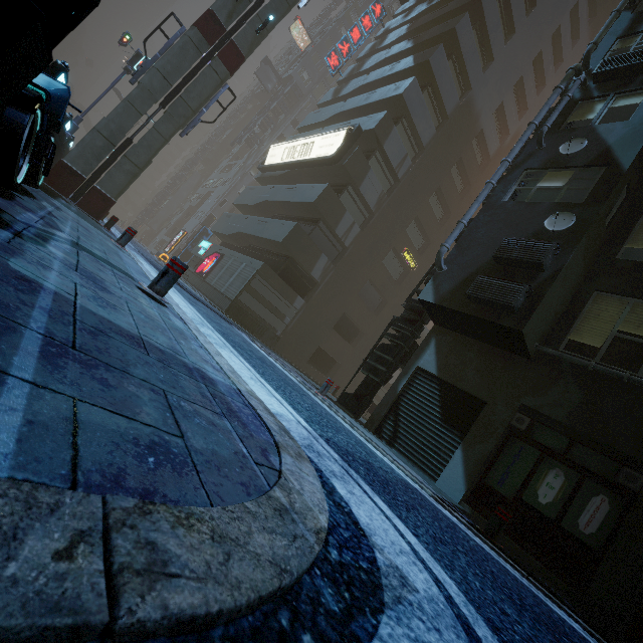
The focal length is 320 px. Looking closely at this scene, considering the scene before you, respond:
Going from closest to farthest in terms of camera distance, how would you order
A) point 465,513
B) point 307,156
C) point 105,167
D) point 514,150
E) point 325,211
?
point 465,513 < point 514,150 < point 105,167 < point 325,211 < point 307,156

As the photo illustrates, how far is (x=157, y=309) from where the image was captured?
11.8ft

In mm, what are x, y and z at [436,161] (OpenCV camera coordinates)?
(8269, -11519, 23109)

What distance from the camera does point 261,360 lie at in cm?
698

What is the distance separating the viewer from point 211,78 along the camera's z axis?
573 inches

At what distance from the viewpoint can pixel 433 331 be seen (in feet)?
34.2

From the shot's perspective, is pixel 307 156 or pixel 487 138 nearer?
pixel 307 156

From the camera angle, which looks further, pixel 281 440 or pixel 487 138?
pixel 487 138

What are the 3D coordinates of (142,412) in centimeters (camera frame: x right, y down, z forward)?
(-68, 35, 123)

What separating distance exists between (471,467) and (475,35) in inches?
1116

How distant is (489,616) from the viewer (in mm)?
1863

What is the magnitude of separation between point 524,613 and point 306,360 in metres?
19.5

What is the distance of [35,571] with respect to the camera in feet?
1.62

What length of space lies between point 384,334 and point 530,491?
593 cm

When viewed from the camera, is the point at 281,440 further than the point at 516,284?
No

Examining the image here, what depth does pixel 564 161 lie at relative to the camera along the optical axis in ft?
30.3

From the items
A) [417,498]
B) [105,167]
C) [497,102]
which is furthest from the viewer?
[497,102]

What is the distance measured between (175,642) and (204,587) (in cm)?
9

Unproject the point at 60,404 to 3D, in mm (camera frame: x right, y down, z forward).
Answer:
(-760, 242, 937)

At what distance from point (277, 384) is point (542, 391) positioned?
667cm

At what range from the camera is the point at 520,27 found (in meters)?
23.9

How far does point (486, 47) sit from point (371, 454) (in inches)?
1189

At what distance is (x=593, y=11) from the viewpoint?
1142 inches
